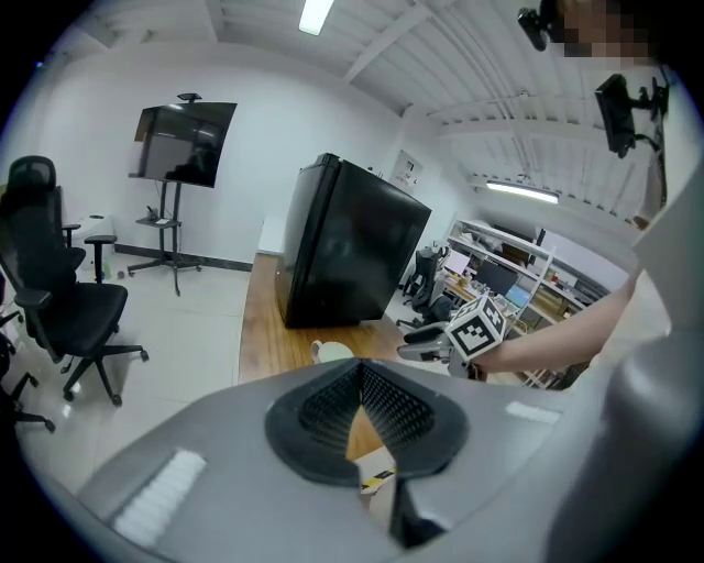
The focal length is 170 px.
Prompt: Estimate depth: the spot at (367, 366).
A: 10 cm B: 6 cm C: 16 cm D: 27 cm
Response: A

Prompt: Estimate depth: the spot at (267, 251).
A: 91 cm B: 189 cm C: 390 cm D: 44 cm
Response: A

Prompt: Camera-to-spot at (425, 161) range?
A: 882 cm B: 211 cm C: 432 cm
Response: B

